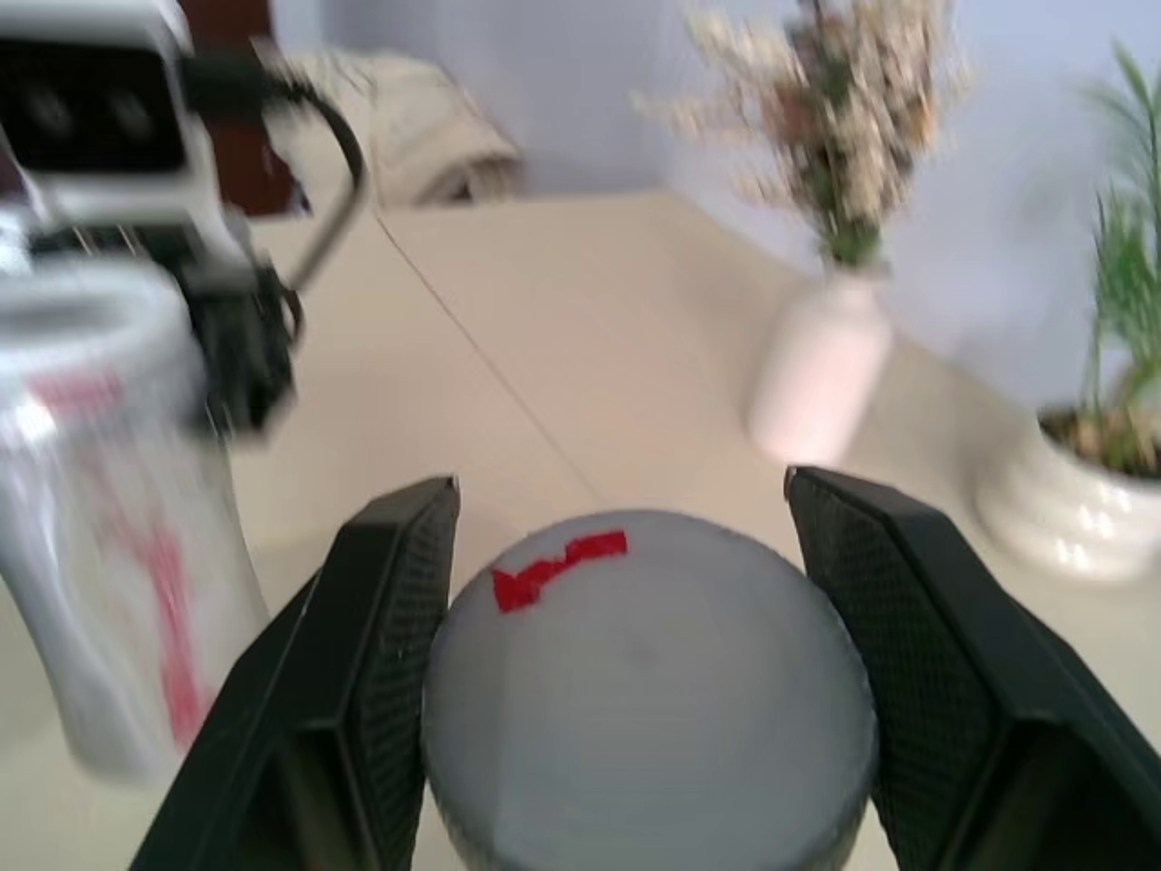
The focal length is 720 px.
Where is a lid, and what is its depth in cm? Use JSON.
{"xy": [646, 699], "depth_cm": 7.2}
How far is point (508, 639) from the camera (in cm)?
7.8
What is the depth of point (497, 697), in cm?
7.3
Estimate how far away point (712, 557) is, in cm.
8.5
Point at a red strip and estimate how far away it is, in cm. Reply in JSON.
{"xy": [517, 590], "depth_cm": 8.2}
